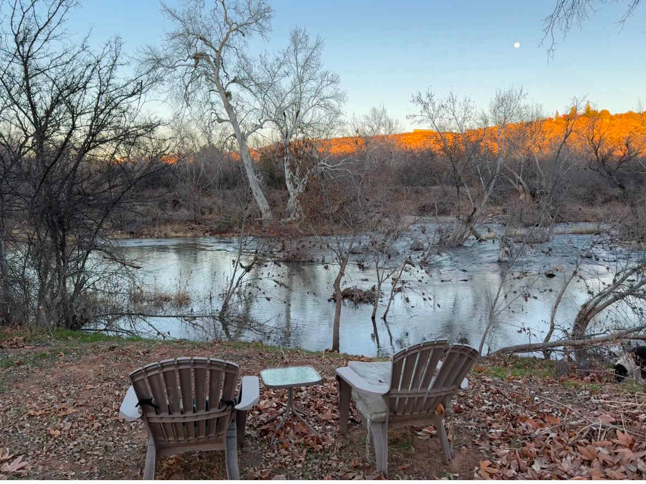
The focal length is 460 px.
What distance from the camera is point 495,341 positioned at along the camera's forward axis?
1069 centimetres

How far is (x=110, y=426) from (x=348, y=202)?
1038 centimetres

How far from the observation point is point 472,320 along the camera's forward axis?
39.0 ft

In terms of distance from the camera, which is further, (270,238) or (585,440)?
(270,238)

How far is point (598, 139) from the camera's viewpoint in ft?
84.3

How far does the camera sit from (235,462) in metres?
3.11

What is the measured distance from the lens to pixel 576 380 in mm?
6436

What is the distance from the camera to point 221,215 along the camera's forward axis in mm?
28253

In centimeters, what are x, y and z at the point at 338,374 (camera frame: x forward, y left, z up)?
(370, -12, -106)

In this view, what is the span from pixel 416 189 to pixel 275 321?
13431 mm

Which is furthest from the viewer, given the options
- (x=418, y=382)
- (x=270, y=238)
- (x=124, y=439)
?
(x=270, y=238)

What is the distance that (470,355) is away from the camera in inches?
132

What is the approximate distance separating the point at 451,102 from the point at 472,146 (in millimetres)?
2568

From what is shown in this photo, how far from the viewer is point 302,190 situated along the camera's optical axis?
63.7ft

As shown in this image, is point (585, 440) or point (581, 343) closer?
point (585, 440)

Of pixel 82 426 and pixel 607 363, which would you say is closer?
pixel 82 426

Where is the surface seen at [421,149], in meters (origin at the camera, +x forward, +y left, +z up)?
(42.62, -9.06, 8.51)

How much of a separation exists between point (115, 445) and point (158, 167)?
258 inches

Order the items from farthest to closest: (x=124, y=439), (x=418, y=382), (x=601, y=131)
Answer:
(x=601, y=131), (x=124, y=439), (x=418, y=382)

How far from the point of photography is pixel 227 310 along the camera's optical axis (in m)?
11.5

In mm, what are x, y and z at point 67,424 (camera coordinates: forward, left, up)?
(4173, 2300, -1650)

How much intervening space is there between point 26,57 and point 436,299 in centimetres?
1122

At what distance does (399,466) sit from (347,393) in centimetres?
71
